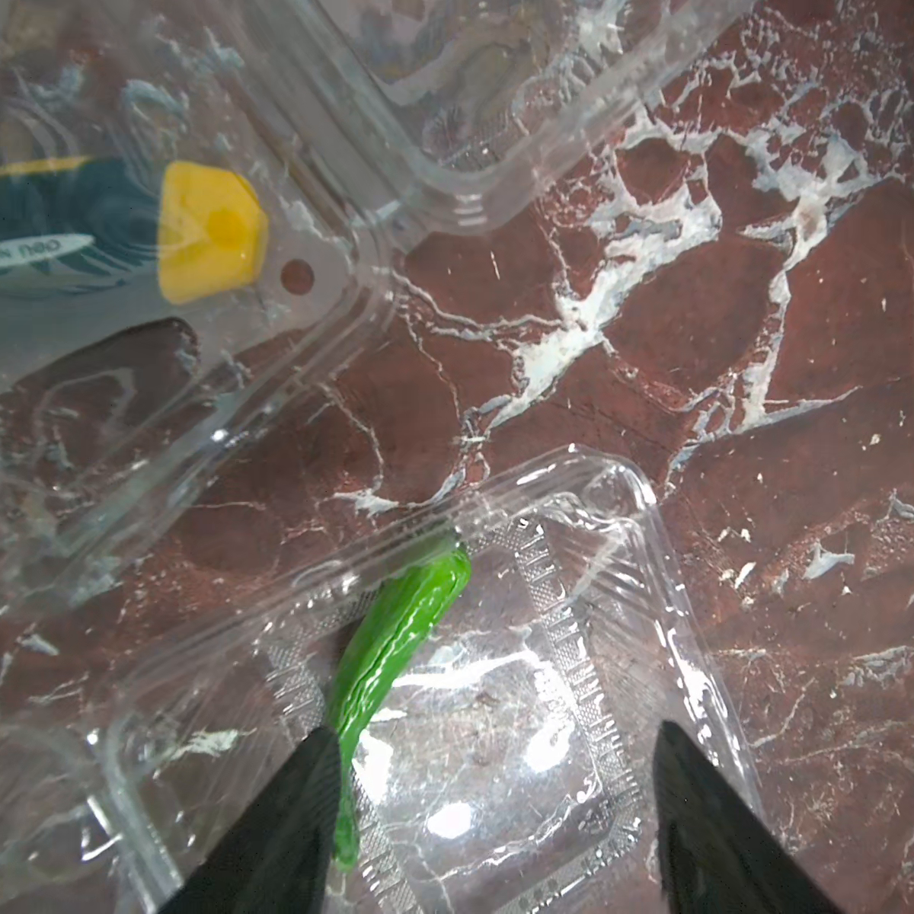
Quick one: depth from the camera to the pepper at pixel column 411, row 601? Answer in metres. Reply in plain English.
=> 0.159 meters.
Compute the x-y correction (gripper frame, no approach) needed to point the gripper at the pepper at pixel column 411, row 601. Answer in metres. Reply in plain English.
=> It's 0.025 meters to the left and 0.021 meters down.
